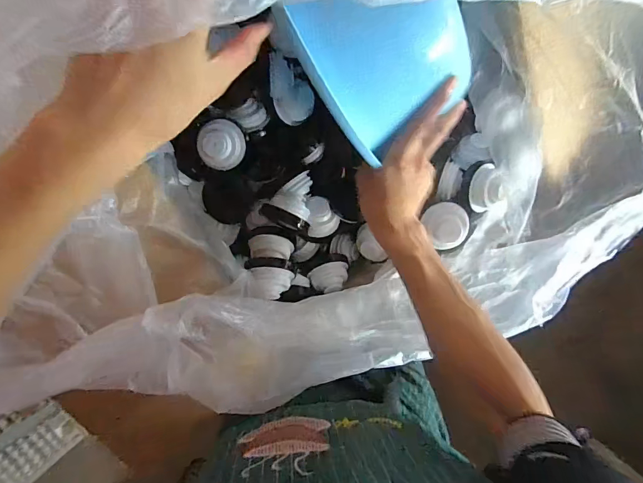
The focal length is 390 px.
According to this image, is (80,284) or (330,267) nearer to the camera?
(80,284)

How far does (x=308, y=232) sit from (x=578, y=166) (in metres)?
0.389

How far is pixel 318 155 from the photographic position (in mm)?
632

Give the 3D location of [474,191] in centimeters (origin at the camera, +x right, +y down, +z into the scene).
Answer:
(22.5, -7.3, 57.1)

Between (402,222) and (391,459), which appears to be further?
(402,222)

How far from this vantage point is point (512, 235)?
1.746 feet

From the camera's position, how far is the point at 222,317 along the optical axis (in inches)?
14.06

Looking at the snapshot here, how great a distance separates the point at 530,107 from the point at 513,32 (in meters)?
0.103

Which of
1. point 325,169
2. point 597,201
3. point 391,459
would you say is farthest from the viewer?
point 325,169

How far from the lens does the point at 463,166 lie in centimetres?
59.7

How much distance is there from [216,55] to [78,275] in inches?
10.86

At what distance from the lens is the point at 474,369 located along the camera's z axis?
1.200 ft

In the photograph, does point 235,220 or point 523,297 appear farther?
point 235,220

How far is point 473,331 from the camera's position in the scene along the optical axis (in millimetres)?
370

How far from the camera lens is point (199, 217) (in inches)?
18.54

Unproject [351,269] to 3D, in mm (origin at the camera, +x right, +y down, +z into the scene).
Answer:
(53, 49, 674)

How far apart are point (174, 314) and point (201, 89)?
194 mm

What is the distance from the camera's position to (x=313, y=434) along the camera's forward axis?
344mm

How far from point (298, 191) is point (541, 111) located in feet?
1.187

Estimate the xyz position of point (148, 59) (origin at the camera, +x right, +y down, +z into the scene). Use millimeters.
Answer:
(-92, -97, 208)

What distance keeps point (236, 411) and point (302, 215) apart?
279mm

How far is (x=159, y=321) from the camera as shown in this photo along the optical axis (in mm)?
331

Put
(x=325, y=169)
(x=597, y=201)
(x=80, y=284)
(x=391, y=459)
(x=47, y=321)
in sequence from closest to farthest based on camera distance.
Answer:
1. (x=391, y=459)
2. (x=47, y=321)
3. (x=80, y=284)
4. (x=597, y=201)
5. (x=325, y=169)
